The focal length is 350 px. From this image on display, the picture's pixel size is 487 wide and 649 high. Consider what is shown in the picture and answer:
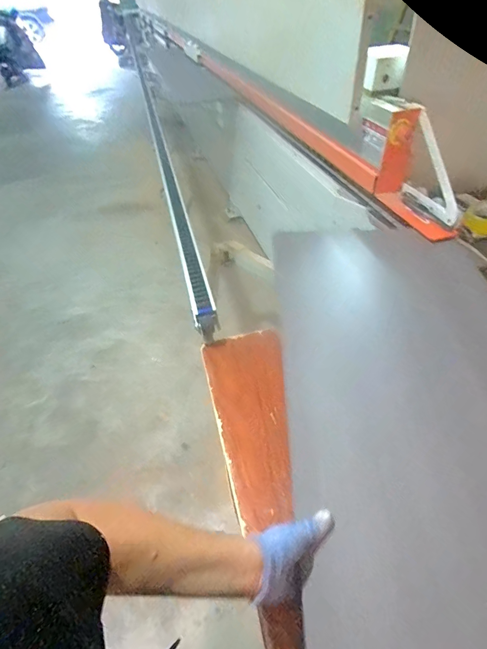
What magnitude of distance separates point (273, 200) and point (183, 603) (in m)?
1.719

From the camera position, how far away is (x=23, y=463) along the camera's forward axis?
1585 millimetres

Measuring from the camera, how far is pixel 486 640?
442mm

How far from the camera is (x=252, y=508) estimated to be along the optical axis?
53.0cm

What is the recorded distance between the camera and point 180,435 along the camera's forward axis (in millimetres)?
1479

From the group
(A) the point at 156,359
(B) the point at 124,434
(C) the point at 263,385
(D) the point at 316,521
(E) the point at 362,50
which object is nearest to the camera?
(D) the point at 316,521

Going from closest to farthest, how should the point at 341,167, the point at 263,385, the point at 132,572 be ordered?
the point at 132,572
the point at 263,385
the point at 341,167

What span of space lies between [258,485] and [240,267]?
120.9 cm

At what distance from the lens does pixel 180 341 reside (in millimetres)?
1702

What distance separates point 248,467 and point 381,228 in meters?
0.711

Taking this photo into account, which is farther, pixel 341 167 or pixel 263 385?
pixel 341 167

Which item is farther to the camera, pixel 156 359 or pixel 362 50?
pixel 156 359

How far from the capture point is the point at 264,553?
0.380 metres

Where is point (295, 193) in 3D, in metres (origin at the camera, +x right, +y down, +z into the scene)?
(0.267, -0.671, 1.810)

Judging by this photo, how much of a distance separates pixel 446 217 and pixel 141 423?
136.5cm

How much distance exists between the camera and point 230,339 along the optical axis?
0.743 m

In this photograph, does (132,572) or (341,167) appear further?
(341,167)

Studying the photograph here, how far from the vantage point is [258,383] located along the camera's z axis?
67.5 cm

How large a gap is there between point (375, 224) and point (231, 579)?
87.8 centimetres

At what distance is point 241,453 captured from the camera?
58.6 centimetres

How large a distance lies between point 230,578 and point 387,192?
975 mm

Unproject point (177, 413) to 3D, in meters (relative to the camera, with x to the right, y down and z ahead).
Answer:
(-0.289, 0.389, 1.549)

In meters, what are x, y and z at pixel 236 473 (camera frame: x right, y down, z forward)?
(-0.011, 0.237, 0.561)
